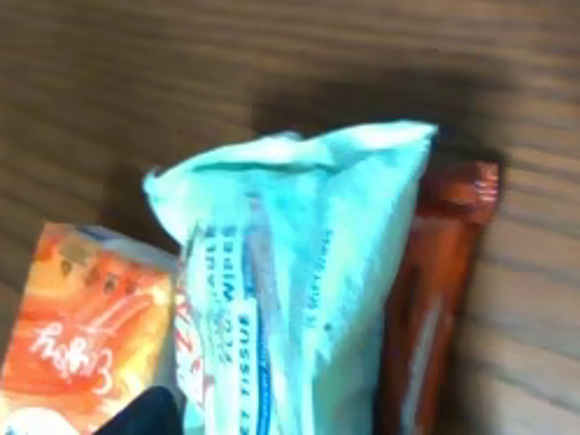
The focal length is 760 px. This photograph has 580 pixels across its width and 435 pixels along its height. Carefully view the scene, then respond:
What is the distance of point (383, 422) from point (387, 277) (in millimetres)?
39

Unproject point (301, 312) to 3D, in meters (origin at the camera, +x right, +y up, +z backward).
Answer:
(0.003, -0.020, -0.160)

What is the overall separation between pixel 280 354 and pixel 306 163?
0.044 meters

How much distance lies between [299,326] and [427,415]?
0.050 m

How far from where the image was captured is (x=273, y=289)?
0.163 metres

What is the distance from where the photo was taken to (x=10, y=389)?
9.17 inches

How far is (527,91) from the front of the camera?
189mm

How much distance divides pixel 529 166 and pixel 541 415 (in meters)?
0.062

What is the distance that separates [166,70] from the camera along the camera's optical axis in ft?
0.826

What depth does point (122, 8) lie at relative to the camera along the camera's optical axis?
0.264 meters

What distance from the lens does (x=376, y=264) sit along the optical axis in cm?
16.3

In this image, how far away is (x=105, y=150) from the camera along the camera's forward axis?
263 millimetres

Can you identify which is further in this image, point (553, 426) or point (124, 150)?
point (124, 150)

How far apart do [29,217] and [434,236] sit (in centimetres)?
15.8

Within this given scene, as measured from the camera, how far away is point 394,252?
16.8cm

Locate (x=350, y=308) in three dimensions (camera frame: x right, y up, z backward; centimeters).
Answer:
(1.3, -1.9, -16.1)

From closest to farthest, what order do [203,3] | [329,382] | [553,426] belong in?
[329,382] < [553,426] < [203,3]

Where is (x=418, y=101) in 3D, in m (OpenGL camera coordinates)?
(0.036, 0.032, -0.205)

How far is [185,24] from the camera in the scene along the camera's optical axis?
0.249m

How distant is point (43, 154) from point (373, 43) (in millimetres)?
131

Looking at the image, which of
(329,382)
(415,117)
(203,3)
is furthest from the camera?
(203,3)

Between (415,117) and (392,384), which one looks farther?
(415,117)

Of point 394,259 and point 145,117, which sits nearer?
point 394,259
